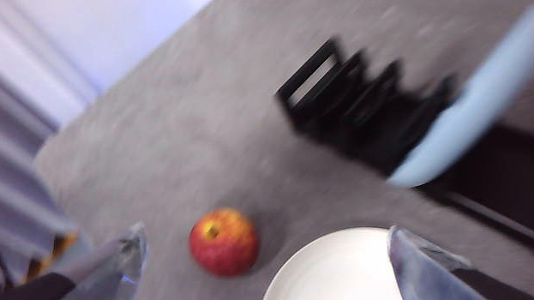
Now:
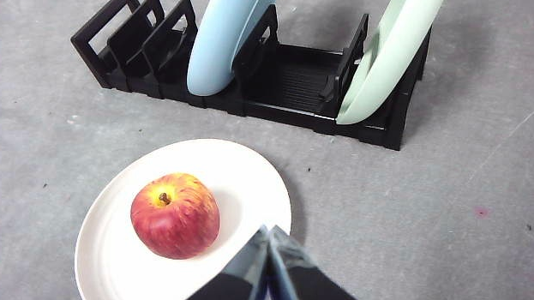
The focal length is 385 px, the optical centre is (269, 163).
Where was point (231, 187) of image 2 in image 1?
hidden
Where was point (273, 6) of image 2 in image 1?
hidden
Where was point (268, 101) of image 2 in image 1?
[475, 192]
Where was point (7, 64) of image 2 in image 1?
[214, 90]
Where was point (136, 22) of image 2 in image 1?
[339, 78]
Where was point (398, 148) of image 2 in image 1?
out of view
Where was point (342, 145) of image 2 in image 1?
out of view
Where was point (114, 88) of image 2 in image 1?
[305, 136]
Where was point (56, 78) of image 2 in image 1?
[253, 114]
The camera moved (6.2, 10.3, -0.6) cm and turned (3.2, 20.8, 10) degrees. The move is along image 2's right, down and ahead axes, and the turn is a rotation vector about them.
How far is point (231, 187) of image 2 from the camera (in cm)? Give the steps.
In image 1: hidden, so can't triangulate
Depth ≈ 39.4 cm
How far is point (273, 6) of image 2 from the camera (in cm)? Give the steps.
In image 1: hidden, so can't triangulate
Depth ≈ 45.0 cm
